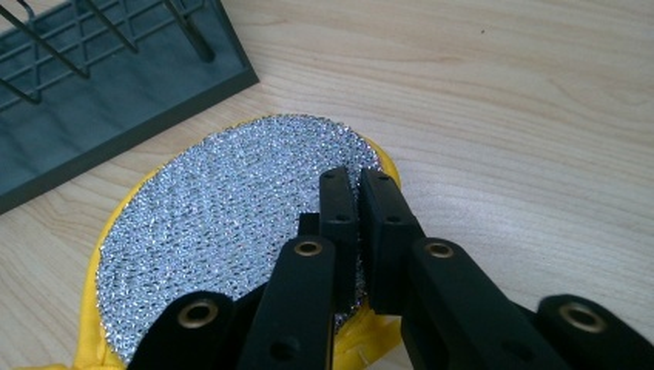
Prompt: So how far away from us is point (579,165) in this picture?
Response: Point (579,165) sits about 14.9 centimeters away.

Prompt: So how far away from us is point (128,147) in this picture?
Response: Point (128,147) sits about 19.5 centimeters away.

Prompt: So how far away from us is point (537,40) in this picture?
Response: Point (537,40) sits about 17.9 centimeters away.

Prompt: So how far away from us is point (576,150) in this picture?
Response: Point (576,150) sits about 15.2 centimeters away.

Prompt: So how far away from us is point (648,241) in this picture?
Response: Point (648,241) sits about 13.2 centimeters away.

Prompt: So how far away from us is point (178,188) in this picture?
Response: Point (178,188) sits about 13.2 centimeters away.

